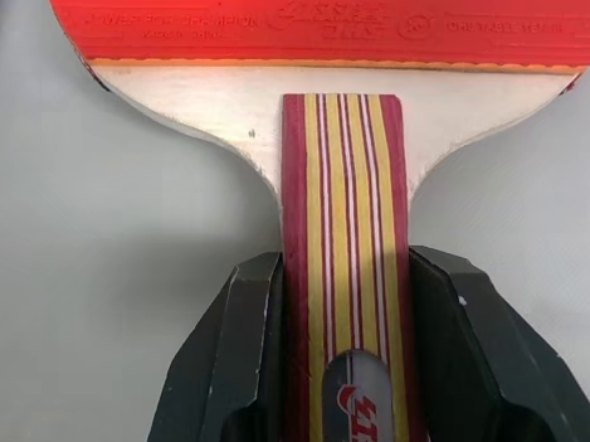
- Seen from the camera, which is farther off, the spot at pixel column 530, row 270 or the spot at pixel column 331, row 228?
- the spot at pixel column 530, row 270
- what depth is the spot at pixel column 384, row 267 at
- 8.7 centimetres
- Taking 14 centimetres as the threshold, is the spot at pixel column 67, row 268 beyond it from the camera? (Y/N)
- N
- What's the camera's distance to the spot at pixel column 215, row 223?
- 11.4 centimetres
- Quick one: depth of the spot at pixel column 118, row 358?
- 10.4 centimetres
